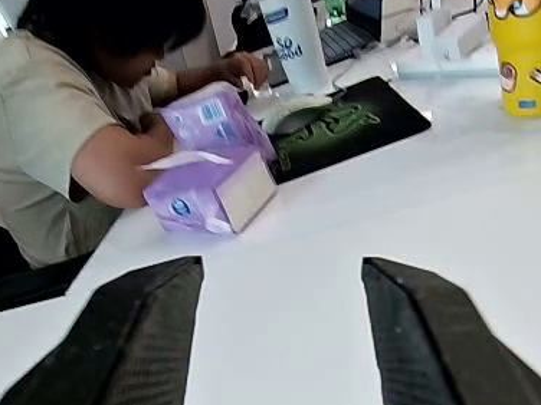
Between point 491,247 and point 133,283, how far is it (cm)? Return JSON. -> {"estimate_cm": 30.6}
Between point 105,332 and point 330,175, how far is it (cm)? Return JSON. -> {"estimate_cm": 46.2}
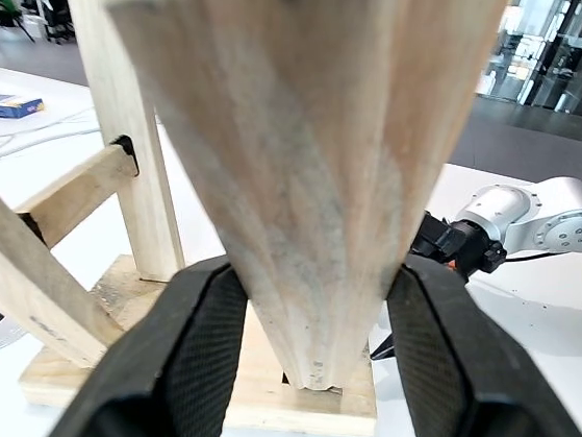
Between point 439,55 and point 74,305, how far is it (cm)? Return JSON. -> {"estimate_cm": 18.5}
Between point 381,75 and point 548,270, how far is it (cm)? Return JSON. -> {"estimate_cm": 48.7}
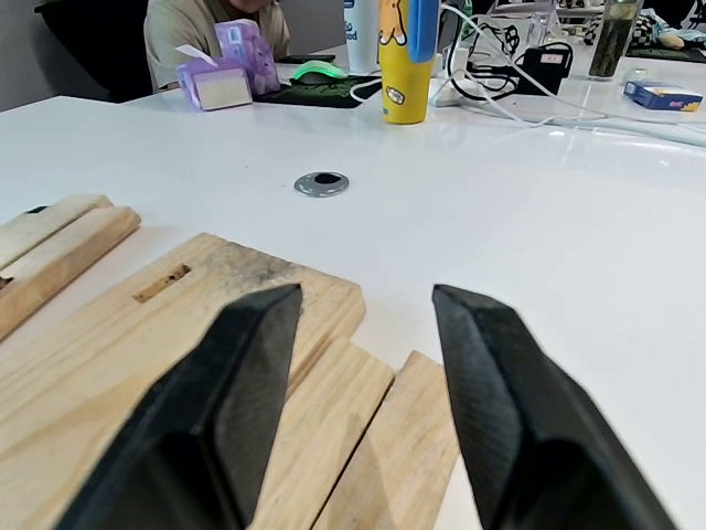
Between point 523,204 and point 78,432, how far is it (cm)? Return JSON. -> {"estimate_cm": 34.8}
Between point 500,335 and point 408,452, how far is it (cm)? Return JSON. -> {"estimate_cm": 8.1}
